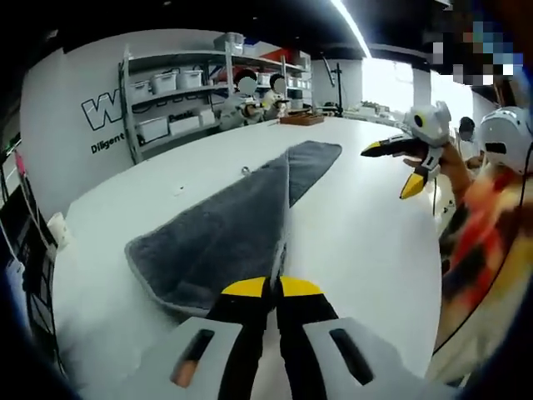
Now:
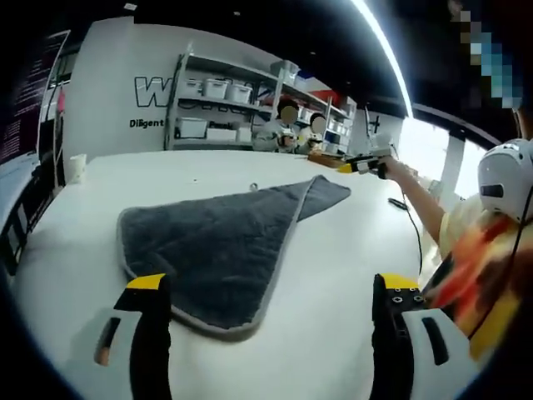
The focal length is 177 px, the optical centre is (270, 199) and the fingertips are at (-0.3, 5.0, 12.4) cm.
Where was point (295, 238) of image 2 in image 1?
[305, 213]
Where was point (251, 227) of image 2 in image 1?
[259, 219]
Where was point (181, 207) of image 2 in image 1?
[181, 220]
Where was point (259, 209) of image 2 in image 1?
[259, 195]
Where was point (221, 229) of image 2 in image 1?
[231, 232]
